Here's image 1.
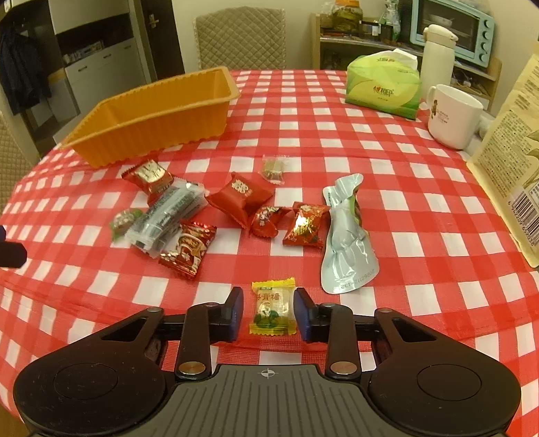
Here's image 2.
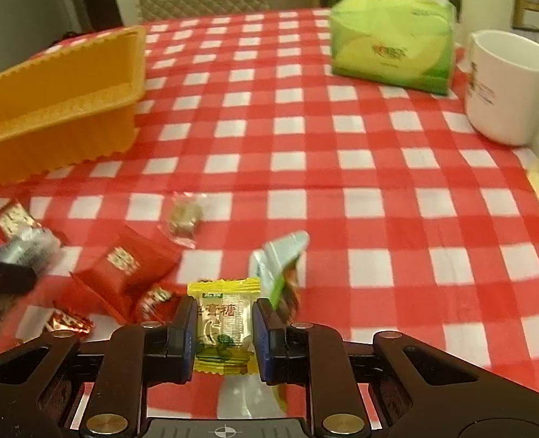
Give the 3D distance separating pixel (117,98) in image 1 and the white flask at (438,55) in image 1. 63.1 centimetres
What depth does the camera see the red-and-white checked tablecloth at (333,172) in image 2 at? 31.2 centimetres
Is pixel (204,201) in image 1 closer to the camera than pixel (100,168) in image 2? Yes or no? yes
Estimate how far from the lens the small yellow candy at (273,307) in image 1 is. 16.6 centimetres
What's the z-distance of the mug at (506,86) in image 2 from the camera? 27.8 centimetres
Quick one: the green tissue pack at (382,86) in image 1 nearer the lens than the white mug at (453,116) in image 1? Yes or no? no
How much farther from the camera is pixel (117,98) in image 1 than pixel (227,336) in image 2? 27.9 centimetres
